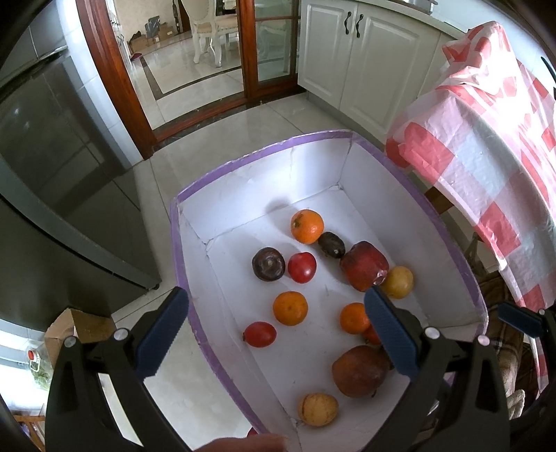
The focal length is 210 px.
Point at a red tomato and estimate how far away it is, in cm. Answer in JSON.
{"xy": [301, 267], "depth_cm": 25.5}
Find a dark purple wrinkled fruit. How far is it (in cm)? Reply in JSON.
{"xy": [268, 263], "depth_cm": 25.4}
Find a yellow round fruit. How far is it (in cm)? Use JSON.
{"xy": [399, 282], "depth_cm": 23.5}
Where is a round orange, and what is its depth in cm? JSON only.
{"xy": [307, 226], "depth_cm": 26.7}
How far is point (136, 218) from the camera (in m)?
0.742
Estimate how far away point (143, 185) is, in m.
0.929
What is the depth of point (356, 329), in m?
0.221
